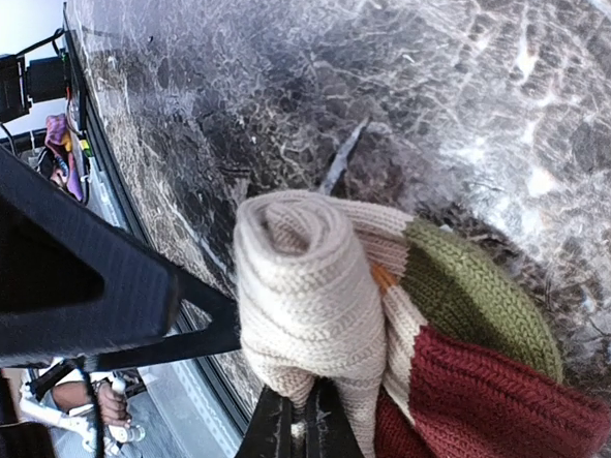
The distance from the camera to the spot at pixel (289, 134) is 99 mm.
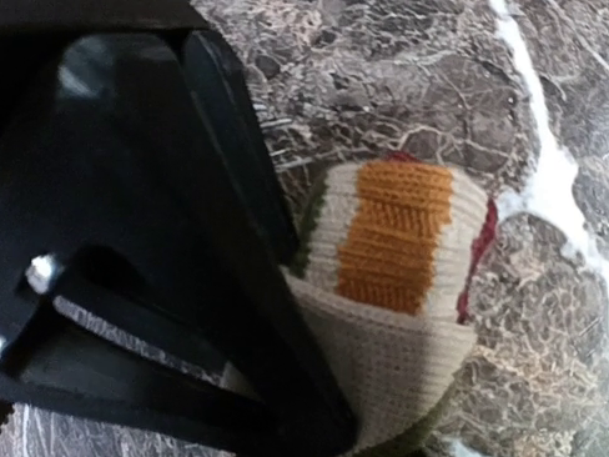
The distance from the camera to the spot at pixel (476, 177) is 95 mm.
